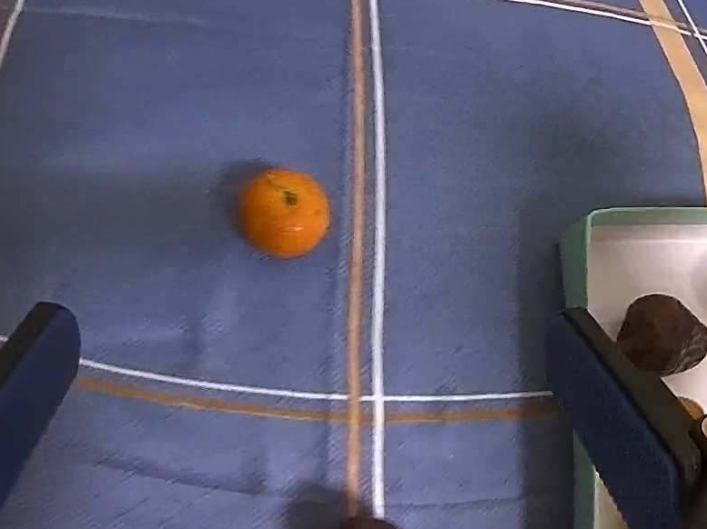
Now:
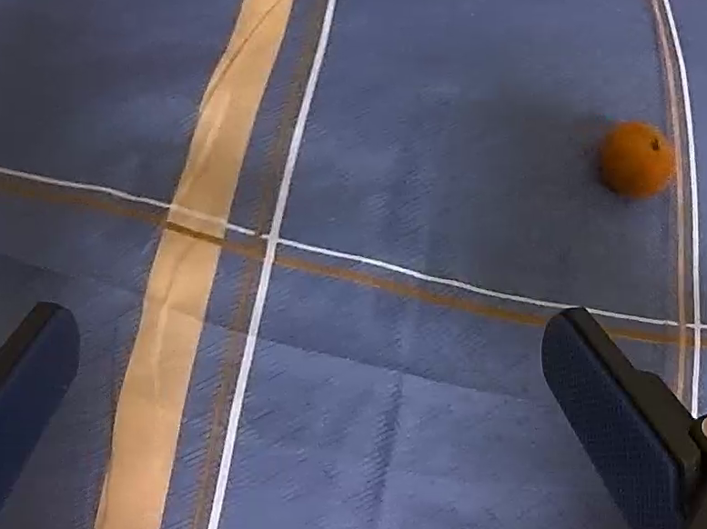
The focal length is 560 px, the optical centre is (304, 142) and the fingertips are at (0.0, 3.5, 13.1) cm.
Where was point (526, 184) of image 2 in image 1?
[157, 248]
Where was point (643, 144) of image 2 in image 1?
[274, 197]
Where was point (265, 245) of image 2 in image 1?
out of view
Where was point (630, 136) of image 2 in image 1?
[260, 189]
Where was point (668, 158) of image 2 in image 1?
[316, 208]
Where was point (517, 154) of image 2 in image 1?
[147, 218]
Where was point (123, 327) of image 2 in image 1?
out of view
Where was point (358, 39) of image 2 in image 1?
[11, 113]
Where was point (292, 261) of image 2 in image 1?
out of view
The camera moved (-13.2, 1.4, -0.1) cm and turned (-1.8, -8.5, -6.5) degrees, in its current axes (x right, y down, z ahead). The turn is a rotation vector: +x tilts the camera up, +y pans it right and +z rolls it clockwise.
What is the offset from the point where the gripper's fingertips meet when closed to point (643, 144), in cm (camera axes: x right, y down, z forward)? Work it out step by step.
Match in image 1: (274, 197)
Lens distortion: too large to triangulate
Depth by eye: about 21.5 cm
Right of the camera: about 15.0 cm
Down from the camera: about 0.0 cm
From the fingertips = (right, down, depth) - fingertips = (15.0, 0.0, 21.5) - (0.0, 3.5, 13.1) = (15.0, -3.5, 8.4) cm
Is that point where the fingertips would close? no
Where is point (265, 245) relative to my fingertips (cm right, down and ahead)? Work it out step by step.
Match in image 1: out of view, so can't triangulate
Depth by eye: about 22.2 cm
Right of the camera = (x - centre x) * depth / focal length = (265 - 304) * 22.2 / 560 = -1.5 cm
Down from the camera = (y - centre y) * depth / focal length = (245 - 142) * 22.2 / 560 = 4.1 cm
From the fingertips = (right, down, depth) - fingertips = (-1.5, 4.1, 22.2) - (0.0, 3.5, 13.1) = (-1.5, 0.6, 9.1) cm
Is that point where the fingertips would close? no
